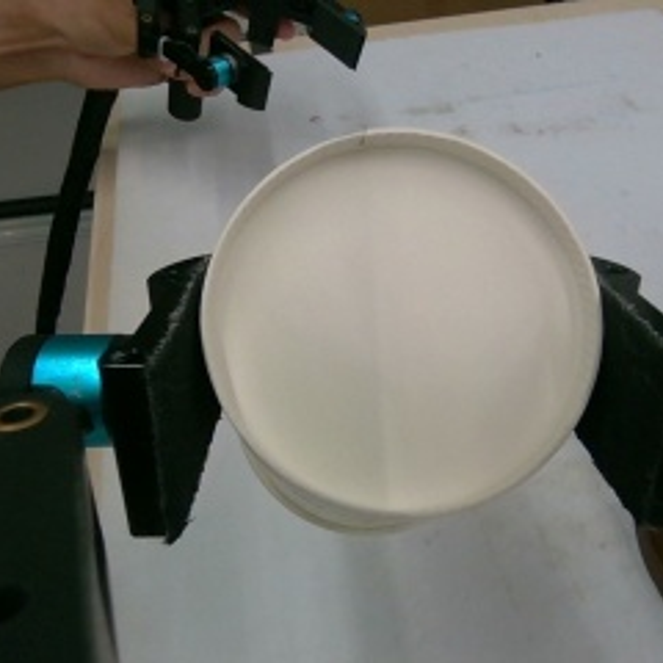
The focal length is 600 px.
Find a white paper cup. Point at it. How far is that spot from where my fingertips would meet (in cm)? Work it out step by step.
Where the fingertips would meet: at (386, 365), depth ≈ 11.2 cm
White paper cup: at (401, 296), depth ≈ 9.3 cm
Ahead = object depth - fingertip depth = 9.3 - 11.2 = -1.9 cm
Right of the fingertips ≈ 0.1 cm
Down from the fingertips ≈ -1.2 cm
Straight-line distance = sqrt(ahead^2 + right^2 + down^2) = sqrt((-1.9)^2 + 0.1^2 + (-1.2)^2) = 2.2 cm
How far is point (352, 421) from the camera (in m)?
0.09
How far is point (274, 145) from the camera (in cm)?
42.5
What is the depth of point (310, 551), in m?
0.22
